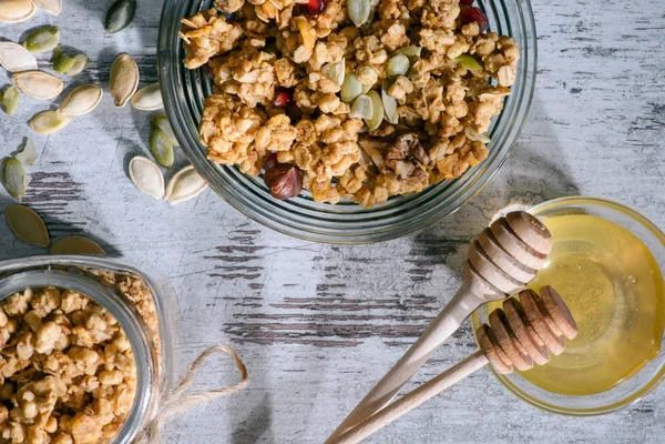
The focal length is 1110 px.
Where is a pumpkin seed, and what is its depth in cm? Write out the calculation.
Pixel: (77, 246)
Edges: (51, 245), (103, 249)
Size in pixels = sqrt((103 - 51)^2 + (249 - 245)^2) = 52 px
True size: about 2.1 cm
Depth = focal length * true size / size in pixels = 1110 * 2.1 / 52 = 44.8 cm
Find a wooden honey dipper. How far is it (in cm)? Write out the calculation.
Pixel: (479, 286)
Edges: (330, 440), (539, 222)
Size in pixels = sqrt((539 - 330)^2 + (440 - 222)^2) = 302 px
True size: about 10.9 cm
Depth = focal length * true size / size in pixels = 1110 * 10.9 / 302 = 40.1 cm
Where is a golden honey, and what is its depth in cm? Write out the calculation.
Pixel: (601, 305)
Edges: (599, 392), (603, 219)
Size in pixels = sqrt((603 - 599)^2 + (392 - 219)^2) = 173 px
True size: about 6.8 cm
Depth = focal length * true size / size in pixels = 1110 * 6.8 / 173 = 43.6 cm
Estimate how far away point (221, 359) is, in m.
0.448
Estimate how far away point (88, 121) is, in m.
0.440
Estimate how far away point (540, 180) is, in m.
0.442
